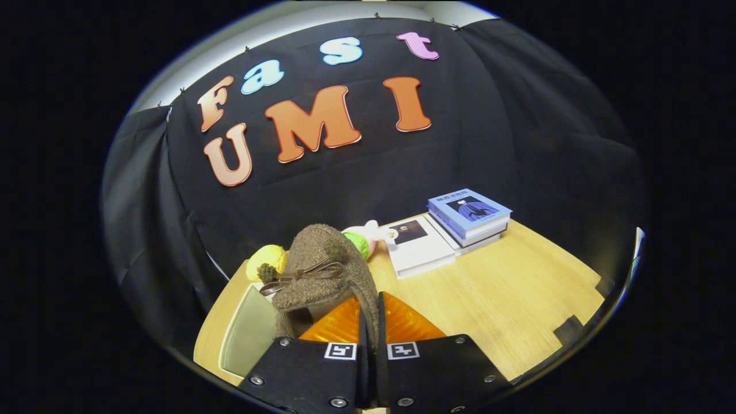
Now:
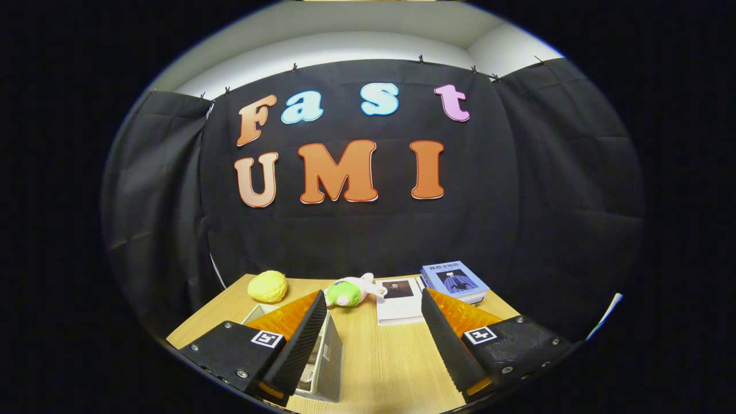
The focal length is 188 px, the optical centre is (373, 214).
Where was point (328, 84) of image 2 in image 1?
[284, 51]
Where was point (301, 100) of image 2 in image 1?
[259, 70]
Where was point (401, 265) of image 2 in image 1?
[403, 206]
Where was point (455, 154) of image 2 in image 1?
[433, 87]
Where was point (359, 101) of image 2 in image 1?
[320, 56]
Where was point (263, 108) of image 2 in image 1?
[221, 90]
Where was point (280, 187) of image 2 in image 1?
[254, 155]
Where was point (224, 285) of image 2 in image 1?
[228, 278]
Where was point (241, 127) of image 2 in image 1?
[203, 114]
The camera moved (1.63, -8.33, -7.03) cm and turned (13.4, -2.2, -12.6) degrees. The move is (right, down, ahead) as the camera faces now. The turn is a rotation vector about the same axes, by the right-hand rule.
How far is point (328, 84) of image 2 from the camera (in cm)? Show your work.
In image 1: (284, 51)
Lens distortion: too large to triangulate
Depth by eye ~ 73.5 cm
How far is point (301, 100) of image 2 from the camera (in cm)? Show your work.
In image 1: (259, 70)
Lens distortion: too large to triangulate
Depth by eye ~ 74.8 cm
